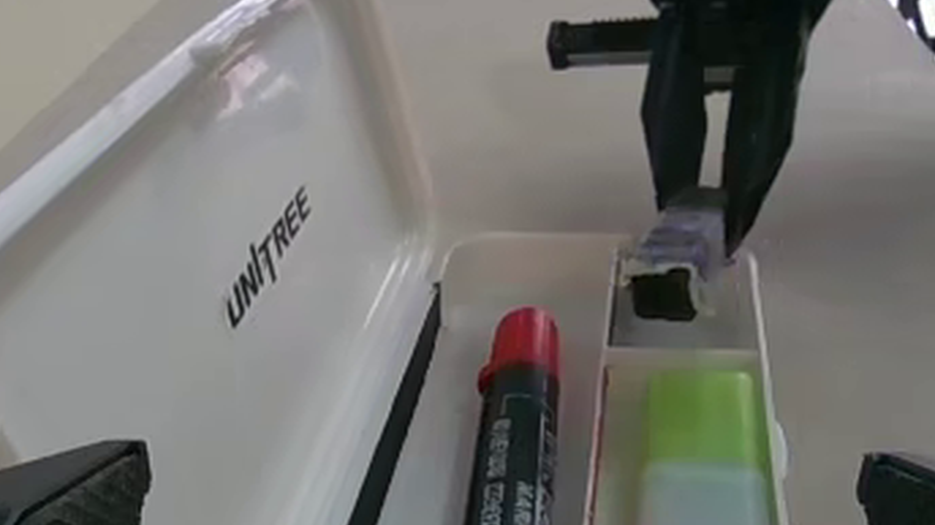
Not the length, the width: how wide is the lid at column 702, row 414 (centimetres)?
Approx. 2.5 cm.
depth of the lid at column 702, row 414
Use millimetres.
Approx. 240 mm.
